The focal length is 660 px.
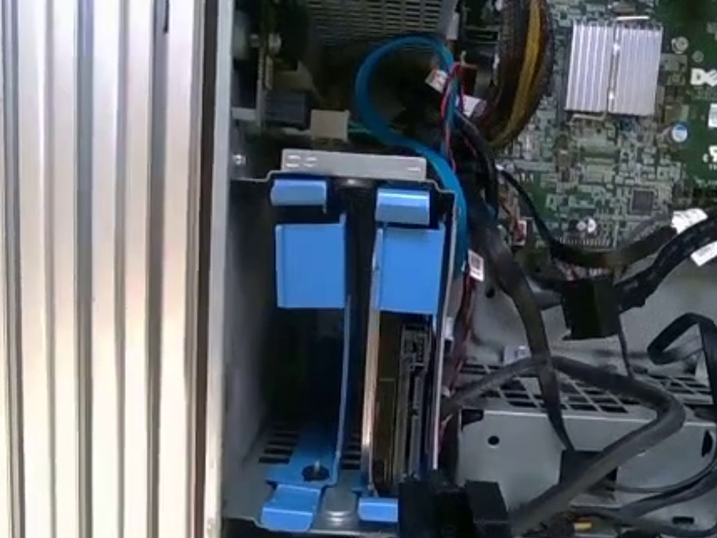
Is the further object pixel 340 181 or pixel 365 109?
pixel 365 109

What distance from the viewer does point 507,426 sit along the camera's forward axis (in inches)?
10.42

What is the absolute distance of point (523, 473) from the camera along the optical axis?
10.47 inches

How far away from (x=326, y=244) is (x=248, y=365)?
7.0cm

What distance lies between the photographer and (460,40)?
1.062ft

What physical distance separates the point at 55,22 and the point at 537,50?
0.849 ft

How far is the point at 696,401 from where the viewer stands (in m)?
0.291

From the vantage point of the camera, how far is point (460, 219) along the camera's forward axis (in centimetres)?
24.5

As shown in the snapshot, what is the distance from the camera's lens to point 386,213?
200mm

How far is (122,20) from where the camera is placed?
0.363 m

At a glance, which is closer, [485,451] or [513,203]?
[485,451]

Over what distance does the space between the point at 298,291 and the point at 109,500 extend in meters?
0.255

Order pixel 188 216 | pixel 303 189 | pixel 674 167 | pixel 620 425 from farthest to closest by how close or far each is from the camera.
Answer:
pixel 188 216 → pixel 674 167 → pixel 620 425 → pixel 303 189

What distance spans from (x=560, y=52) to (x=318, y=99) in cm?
13.8

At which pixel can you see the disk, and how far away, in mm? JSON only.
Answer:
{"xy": [405, 400], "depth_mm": 213}

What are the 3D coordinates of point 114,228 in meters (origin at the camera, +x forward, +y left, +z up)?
(0.372, 0.134, 0.022)

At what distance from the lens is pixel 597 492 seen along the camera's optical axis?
10.20 inches

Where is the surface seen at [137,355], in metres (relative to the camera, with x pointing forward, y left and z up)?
(0.378, 0.124, -0.049)
